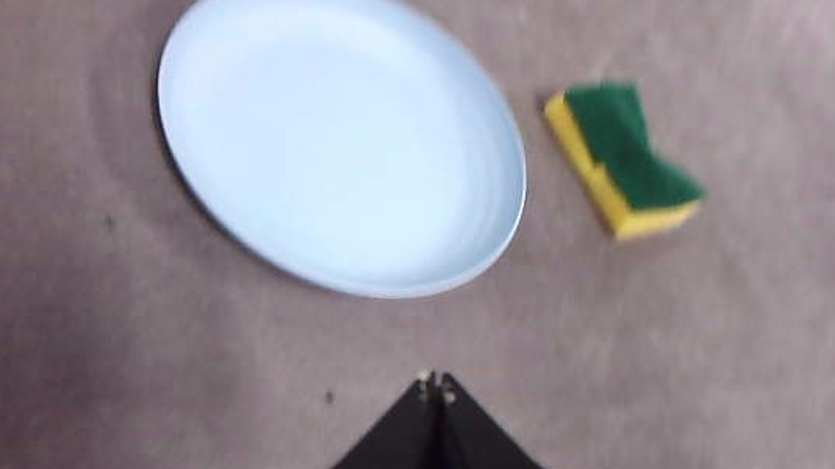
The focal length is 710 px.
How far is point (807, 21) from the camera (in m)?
0.740
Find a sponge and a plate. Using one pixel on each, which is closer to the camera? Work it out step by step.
Sponge: pixel (645, 197), depth ≈ 43.3 cm
Plate: pixel (335, 127), depth ≈ 39.0 cm
Compare the depths: 39.0 < 43.3
Closer: plate
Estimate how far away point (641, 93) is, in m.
0.546
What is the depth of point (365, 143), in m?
0.395
